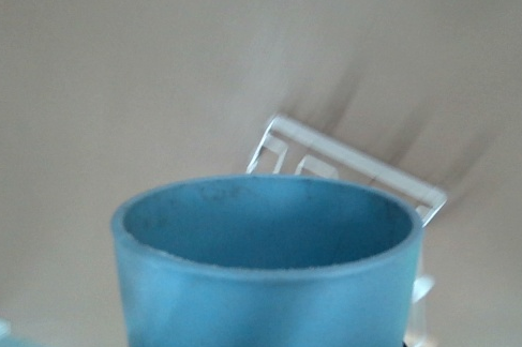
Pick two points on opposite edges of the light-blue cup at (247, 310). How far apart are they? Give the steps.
Actual span ≈ 7.9 cm
Opposite edges: (123, 310), (407, 310)
Apparent span = 407 − 123 = 284 px
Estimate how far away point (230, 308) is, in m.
0.09
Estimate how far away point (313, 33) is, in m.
0.42
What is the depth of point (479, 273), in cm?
56.1
